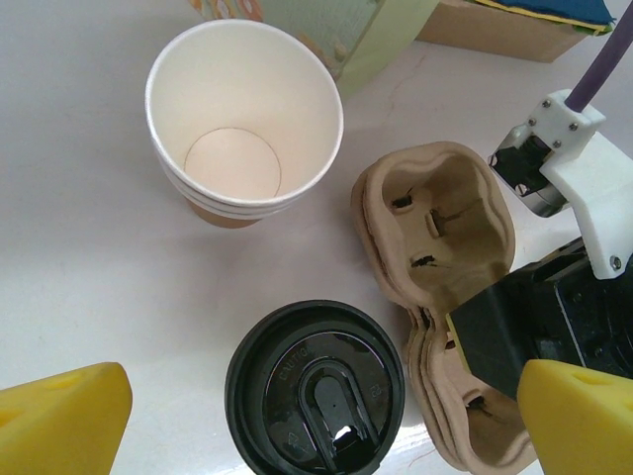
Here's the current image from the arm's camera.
Prompt: Select the object farther from the gripper's fingertips: the takeout coffee or the pulp cup carrier. Answer in JSON.
Response: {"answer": "pulp cup carrier"}

Prompt: Does the open lidless brown cup appear to the left or to the right of the pulp cup carrier in the frame? Answer in JSON.
Response: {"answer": "left"}

Prompt: As seen in the frame, should the takeout coffee be carried up or down to reach the open lidless brown cup? Answer in JSON.
Response: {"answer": "up"}

Prompt: Would the gripper's fingertips be short of the open lidless brown cup after a 110 mm push forward? Answer in JSON.
Response: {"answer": true}

